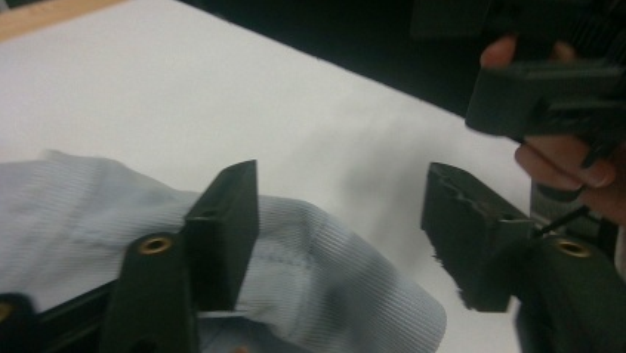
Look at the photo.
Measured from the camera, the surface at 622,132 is 4 inches away.
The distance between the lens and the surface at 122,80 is 12 inches.
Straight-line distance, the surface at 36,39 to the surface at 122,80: 4 inches.
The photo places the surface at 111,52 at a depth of 13 inches.
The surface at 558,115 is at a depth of 4 inches.
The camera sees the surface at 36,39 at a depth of 13 inches.
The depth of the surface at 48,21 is 15 inches.
